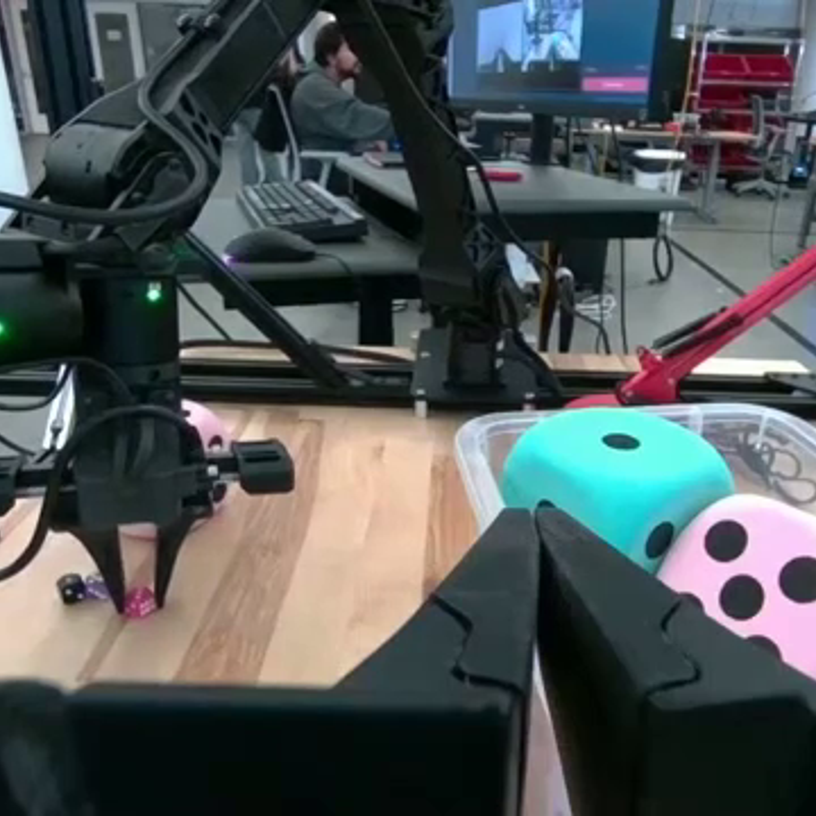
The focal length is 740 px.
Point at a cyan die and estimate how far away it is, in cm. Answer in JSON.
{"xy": [606, 463], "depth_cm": 31.0}
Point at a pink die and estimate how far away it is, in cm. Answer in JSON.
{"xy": [792, 581], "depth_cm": 26.2}
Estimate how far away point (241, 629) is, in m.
0.44
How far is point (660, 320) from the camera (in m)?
3.50
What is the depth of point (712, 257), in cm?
464.2
